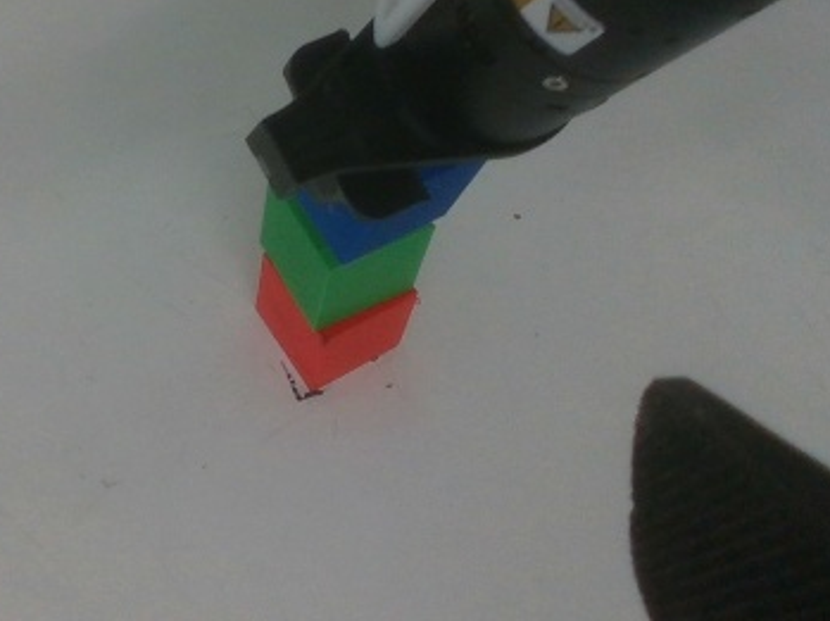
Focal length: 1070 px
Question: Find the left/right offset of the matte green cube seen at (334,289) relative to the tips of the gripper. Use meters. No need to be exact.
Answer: Approximately 0.02 m right.

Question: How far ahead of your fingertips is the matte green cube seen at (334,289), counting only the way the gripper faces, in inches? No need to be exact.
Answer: 11 in from the fingertips.

